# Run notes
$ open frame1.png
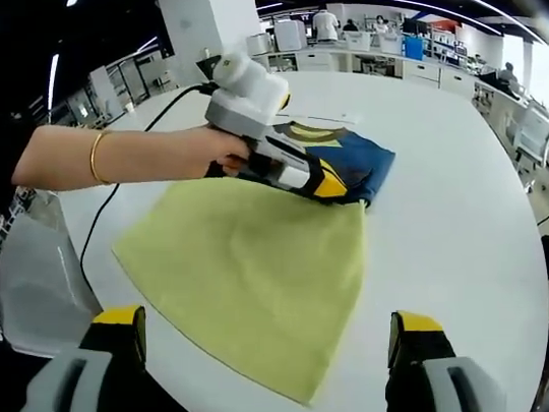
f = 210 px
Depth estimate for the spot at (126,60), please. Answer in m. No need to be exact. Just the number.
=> 4.07
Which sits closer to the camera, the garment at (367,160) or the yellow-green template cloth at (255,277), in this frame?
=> yellow-green template cloth
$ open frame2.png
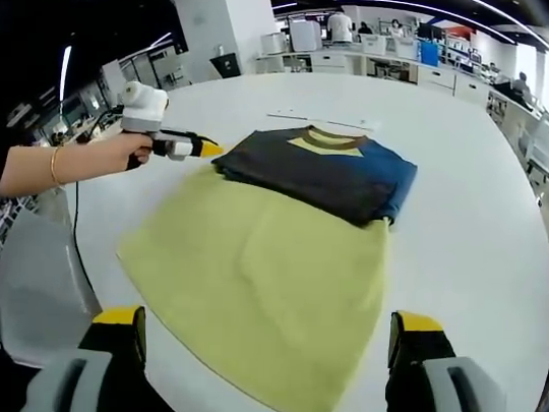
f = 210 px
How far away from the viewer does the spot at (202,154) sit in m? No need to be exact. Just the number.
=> 0.34
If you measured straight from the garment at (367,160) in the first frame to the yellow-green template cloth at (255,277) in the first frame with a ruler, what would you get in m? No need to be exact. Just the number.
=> 0.25
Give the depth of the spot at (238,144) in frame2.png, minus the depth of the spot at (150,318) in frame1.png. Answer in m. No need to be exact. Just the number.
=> 0.24
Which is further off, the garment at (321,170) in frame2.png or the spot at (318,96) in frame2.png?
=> spot at (318,96) in frame2.png
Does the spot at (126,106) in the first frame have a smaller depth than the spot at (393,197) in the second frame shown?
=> no
